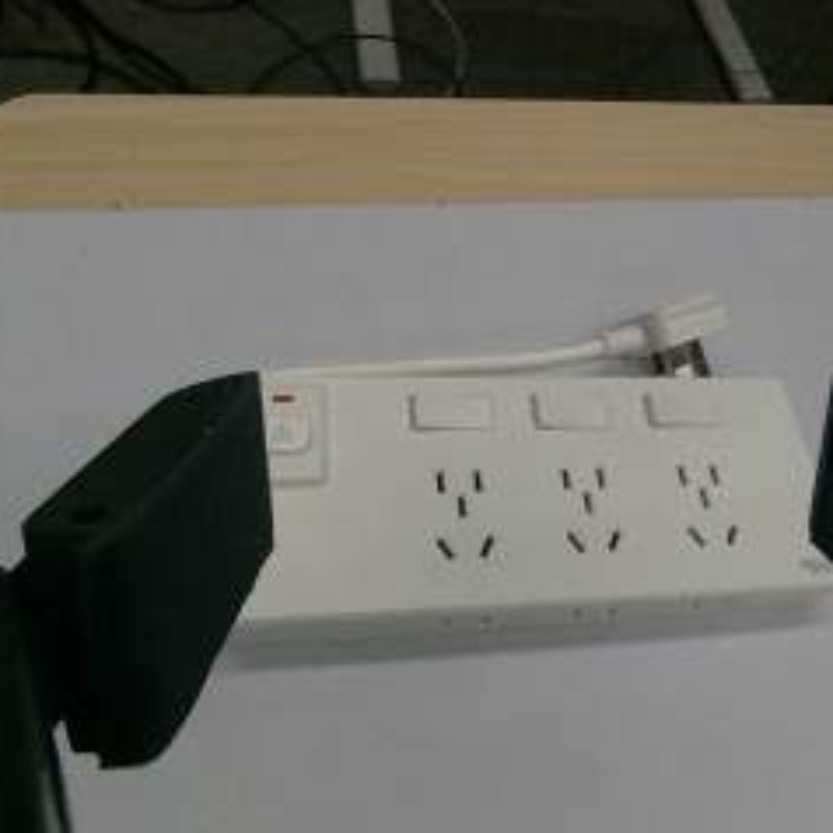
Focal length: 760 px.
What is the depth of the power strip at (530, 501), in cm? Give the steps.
Physical size ≈ 8.7 cm
Opposite edges: (524, 379), (538, 624)
Apparent size = √((538 − 524)² + (624 − 379)²) = 245 px
Depth = focal length × physical size / apparent size = 760 × 8.7 / 245 = 27.0 cm
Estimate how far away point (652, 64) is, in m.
1.437
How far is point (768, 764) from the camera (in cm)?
25.3
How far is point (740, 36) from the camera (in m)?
1.506
